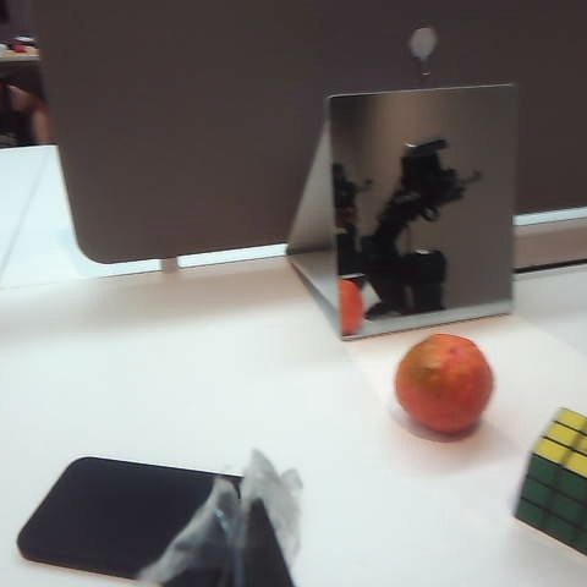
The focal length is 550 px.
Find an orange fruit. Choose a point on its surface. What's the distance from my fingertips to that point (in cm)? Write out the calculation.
Where the fingertips would meet: at (239, 517), depth ≈ 9.5 cm
Orange fruit: at (445, 376), depth ≈ 40.5 cm
Forward = object depth − fingertip depth = 40.5 − 9.5 = 31.0 cm
Right of the fingertips ≈ 12.0 cm
Down from the fingertips ≈ 2.1 cm
Distance = √(forward² + right² + down²) = √(31.0² + 12.0² + 2.1²) = 33.3 cm
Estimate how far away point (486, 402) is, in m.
0.419
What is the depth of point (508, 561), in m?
0.342
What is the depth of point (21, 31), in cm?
286.0
